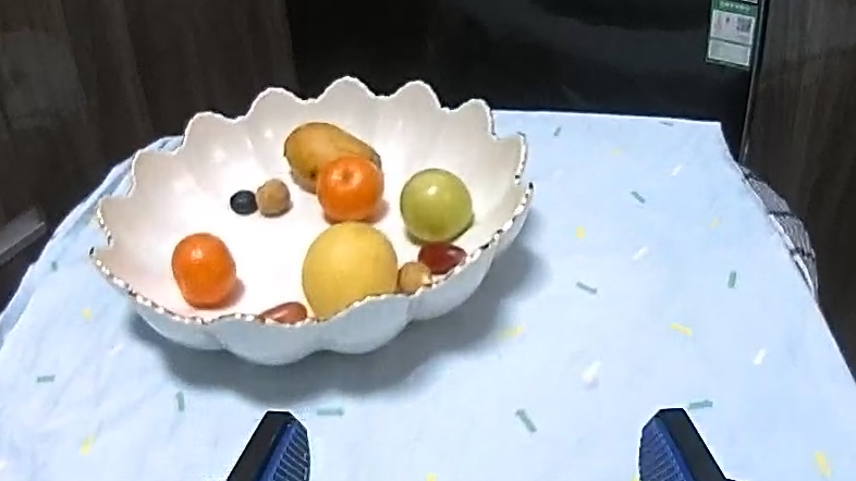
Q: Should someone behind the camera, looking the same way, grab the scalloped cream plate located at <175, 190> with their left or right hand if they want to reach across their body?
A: right
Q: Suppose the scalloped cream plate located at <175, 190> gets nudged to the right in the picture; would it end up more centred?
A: yes
